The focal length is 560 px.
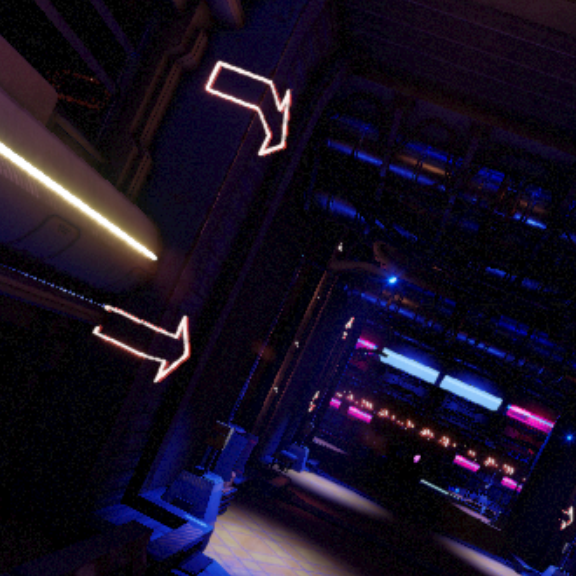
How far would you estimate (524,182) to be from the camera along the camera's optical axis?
11267 mm

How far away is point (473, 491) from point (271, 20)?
53.2 metres

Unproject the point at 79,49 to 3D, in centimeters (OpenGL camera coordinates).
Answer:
(-241, 267, -725)

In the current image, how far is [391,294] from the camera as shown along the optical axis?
68.1 feet

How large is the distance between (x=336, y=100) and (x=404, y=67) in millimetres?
2187

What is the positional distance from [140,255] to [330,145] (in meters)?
6.03

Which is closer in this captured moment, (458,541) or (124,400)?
(124,400)

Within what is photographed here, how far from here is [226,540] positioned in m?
10.5

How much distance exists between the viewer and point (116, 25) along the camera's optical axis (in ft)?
25.3

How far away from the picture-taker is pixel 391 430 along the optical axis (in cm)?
5499

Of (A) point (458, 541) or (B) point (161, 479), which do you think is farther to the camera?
(A) point (458, 541)

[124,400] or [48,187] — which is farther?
[124,400]

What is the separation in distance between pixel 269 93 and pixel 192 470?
6.75 metres

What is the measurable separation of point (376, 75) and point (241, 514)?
32.2 feet

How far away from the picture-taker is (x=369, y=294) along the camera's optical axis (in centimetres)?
2125

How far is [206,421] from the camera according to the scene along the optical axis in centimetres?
1315

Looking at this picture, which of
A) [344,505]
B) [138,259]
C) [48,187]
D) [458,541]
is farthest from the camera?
[458,541]

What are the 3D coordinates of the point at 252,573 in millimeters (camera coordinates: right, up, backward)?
(-647, -5132, -9307)

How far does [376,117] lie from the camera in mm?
12438

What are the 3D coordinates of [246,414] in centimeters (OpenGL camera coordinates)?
(-120, -383, -1623)

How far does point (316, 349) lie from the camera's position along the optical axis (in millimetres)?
23647

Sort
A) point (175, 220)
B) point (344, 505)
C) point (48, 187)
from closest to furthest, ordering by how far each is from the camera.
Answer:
point (48, 187)
point (175, 220)
point (344, 505)

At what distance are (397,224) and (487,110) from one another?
9.99 feet
